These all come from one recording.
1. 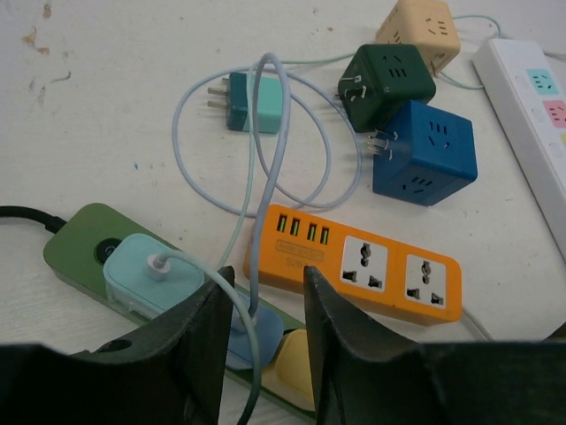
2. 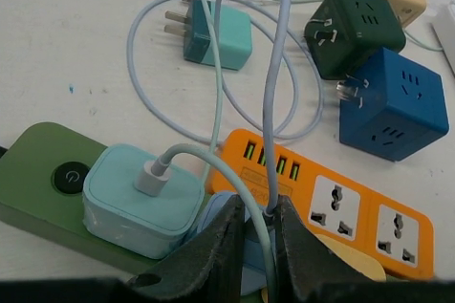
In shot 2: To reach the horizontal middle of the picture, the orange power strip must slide left.
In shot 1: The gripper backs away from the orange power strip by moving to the left.
